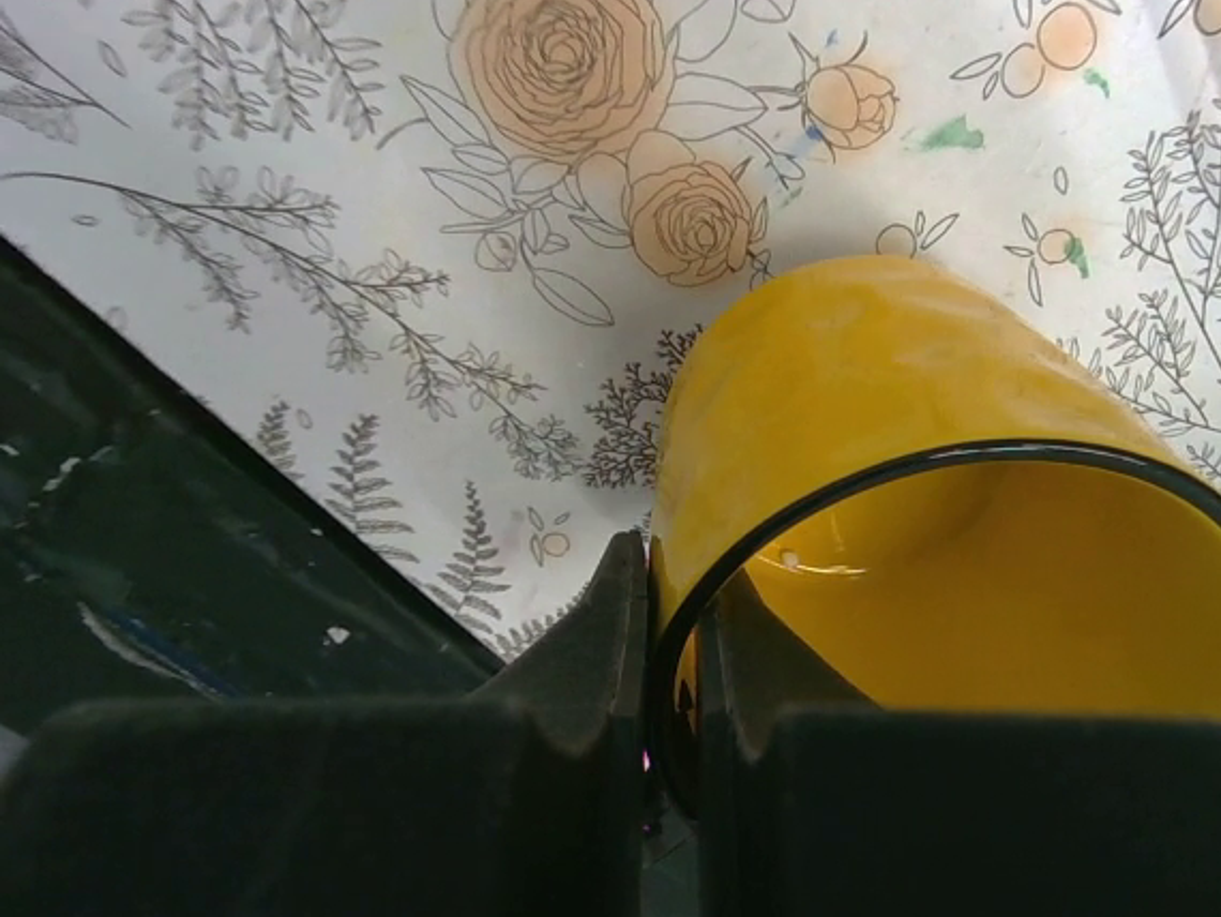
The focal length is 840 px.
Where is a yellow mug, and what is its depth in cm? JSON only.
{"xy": [930, 493], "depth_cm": 18.8}
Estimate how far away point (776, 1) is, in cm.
15.8
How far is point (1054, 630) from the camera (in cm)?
16.0
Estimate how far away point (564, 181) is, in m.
0.17
